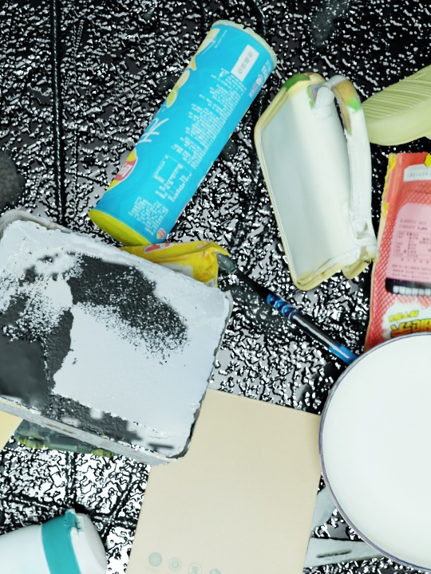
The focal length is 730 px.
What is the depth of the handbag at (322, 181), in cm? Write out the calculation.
Edge pixels: (297, 74), (348, 278)
Real size across the line of sight: about 17.2 cm
Size in pixels = sqrt((348 - 297)^2 + (278 - 74)^2) = 210 px
Depth = focal length * real size / size in pixels = 730 * 17.2 / 210 = 59.8 cm
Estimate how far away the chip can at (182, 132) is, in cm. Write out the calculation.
Edge pixels: (254, 32), (117, 241)
Real size across the line of sight: about 22.4 cm
Size in pixels = sqrt((254 - 117)^2 + (241 - 32)^2) = 250 px
Depth = focal length * real size / size in pixels = 730 * 22.4 / 250 = 65.4 cm
